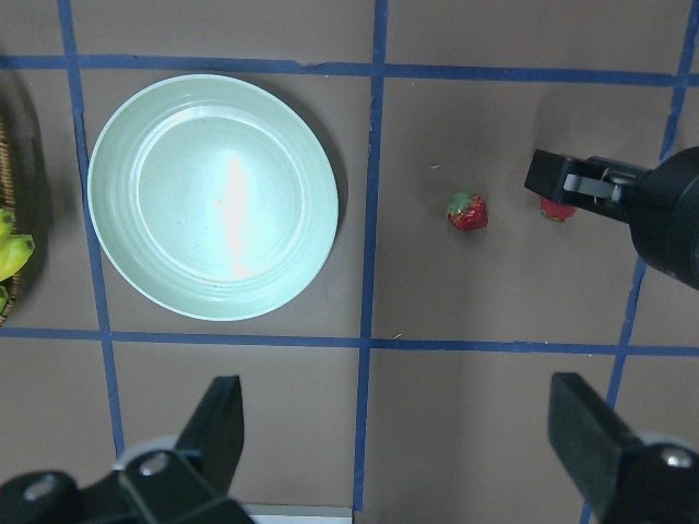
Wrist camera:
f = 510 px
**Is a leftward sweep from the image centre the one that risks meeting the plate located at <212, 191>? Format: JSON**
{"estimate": "yes"}

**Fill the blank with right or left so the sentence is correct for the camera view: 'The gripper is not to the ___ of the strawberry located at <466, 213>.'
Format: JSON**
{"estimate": "right"}

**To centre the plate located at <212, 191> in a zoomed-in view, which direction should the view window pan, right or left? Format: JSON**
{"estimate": "left"}

